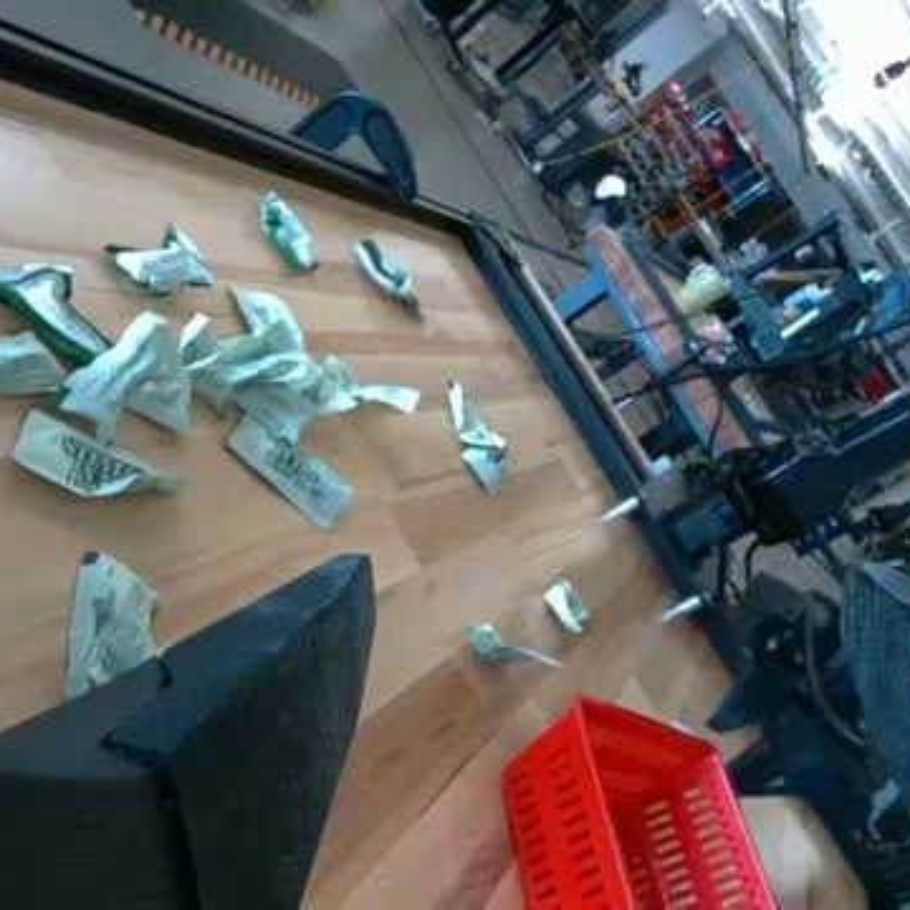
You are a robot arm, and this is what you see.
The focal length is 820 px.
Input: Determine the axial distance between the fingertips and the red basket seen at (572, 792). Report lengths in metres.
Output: Roughly 0.183 m.
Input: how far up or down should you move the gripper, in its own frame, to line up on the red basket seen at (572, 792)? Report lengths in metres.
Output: Down: 0.196 m.
